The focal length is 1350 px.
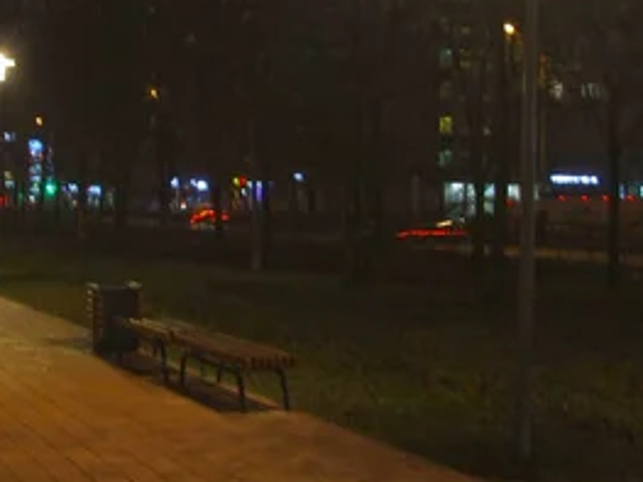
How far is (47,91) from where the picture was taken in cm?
4184

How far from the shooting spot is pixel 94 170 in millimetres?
47430

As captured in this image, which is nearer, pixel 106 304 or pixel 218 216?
pixel 106 304

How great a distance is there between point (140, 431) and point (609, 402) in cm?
455

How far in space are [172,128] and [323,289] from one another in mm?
14851

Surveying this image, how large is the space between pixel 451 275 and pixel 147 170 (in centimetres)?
2676

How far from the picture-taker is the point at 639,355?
1602 cm

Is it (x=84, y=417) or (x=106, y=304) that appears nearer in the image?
(x=84, y=417)

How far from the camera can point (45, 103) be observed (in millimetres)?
42263

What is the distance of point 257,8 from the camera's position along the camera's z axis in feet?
107

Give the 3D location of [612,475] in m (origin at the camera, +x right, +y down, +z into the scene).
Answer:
(1.89, 1.54, 9.16)

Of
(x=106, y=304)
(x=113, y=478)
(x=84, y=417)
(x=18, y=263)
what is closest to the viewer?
(x=113, y=478)

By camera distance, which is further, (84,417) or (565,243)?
(565,243)

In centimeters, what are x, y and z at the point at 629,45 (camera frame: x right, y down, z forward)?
(501, -321, 2280)

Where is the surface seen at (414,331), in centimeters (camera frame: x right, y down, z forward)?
(124, 122, 1855)

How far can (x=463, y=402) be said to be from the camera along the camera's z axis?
12.2m

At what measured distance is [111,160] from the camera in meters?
42.0

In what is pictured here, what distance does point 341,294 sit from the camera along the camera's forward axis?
998 inches

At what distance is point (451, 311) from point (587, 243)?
2326cm

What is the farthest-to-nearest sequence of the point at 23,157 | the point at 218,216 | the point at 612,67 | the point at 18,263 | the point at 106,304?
the point at 23,157
the point at 218,216
the point at 18,263
the point at 612,67
the point at 106,304

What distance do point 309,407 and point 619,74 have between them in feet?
43.3

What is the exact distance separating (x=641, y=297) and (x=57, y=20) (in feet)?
76.4

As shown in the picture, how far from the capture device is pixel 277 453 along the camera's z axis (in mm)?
9404
